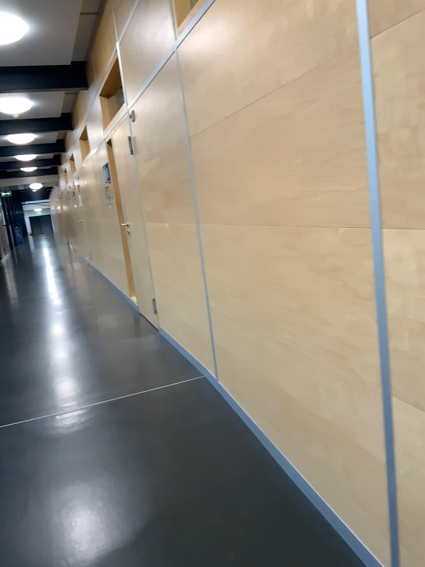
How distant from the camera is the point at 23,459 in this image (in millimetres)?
2515

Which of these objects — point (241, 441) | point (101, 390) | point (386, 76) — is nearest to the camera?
point (386, 76)

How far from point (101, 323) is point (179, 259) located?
195 centimetres

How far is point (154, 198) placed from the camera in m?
3.75

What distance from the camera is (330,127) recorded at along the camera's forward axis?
145cm

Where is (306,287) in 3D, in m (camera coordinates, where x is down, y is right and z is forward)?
(0.02, 0.35, 1.77)

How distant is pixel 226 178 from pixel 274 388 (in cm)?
103

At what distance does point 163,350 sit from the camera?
13.2ft

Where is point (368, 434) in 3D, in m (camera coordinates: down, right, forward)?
(0.49, 0.50, 1.53)

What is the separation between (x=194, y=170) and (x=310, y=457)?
1.67 m

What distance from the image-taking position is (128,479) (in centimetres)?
227

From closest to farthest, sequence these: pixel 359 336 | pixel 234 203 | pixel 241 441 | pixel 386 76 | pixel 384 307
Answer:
pixel 386 76 → pixel 384 307 → pixel 359 336 → pixel 234 203 → pixel 241 441

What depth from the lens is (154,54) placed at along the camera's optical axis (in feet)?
10.0

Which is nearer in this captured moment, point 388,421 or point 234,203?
point 388,421

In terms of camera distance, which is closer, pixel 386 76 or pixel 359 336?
pixel 386 76

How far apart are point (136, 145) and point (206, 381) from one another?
2.04 meters

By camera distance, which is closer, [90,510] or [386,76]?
[386,76]

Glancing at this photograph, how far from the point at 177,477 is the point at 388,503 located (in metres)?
1.08

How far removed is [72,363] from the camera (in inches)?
152

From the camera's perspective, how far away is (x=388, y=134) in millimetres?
1217

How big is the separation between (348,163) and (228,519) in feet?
4.86

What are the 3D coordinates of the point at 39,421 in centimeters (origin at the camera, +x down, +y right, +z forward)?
(84, -106, 290)

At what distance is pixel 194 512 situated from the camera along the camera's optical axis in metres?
2.02
